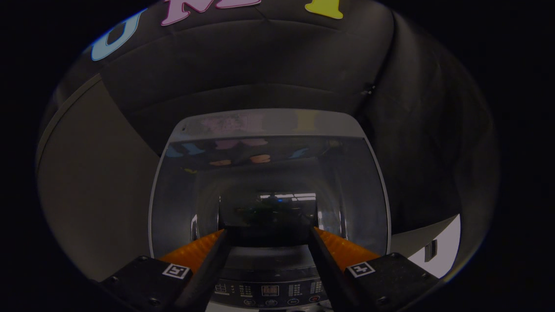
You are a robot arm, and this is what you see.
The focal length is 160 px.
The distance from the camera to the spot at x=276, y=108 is 28.5 inches.
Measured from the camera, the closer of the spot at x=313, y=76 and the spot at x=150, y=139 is the spot at x=313, y=76.
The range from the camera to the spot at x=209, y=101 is 24.4 inches.
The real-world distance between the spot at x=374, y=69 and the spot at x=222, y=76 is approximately 26.7 inches.
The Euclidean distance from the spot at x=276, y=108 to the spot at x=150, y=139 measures 28.5 inches.
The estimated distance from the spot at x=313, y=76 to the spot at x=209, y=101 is 18.2 inches.
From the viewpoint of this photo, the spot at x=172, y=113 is 24.3 inches away.
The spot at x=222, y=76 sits 20.9 inches from the camera.
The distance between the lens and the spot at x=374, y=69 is 21.2 inches.
